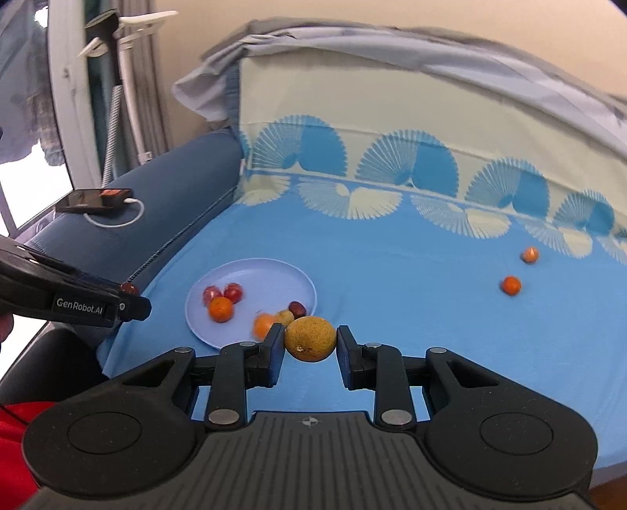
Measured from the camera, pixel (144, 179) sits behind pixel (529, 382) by 0.206 m.
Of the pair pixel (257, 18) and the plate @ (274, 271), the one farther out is pixel (257, 18).
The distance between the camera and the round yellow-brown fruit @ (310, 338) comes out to 0.132 m.
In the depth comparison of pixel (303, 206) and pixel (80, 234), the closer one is pixel (80, 234).
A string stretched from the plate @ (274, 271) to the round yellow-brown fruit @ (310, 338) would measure 0.380 m.
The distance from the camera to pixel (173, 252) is 0.541 m.
